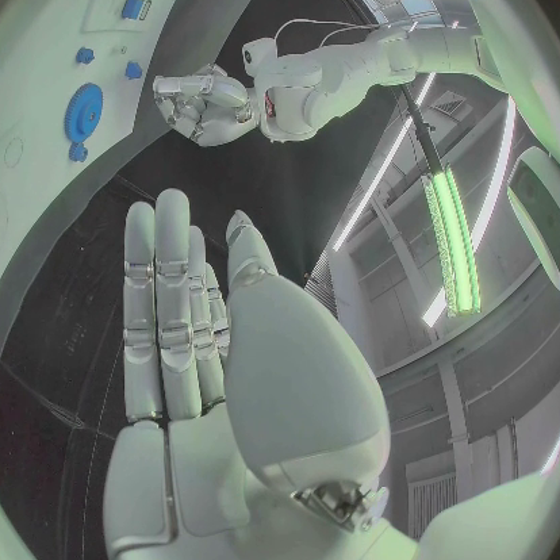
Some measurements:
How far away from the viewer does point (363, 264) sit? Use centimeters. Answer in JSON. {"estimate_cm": 317.7}
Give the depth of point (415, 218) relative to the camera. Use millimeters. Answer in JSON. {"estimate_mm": 2433}
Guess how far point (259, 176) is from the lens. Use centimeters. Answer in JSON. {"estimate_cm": 96.7}
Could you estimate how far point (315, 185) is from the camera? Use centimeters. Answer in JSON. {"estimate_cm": 113.9}
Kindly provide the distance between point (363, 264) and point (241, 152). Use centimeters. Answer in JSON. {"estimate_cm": 289.7}
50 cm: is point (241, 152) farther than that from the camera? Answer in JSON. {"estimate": true}
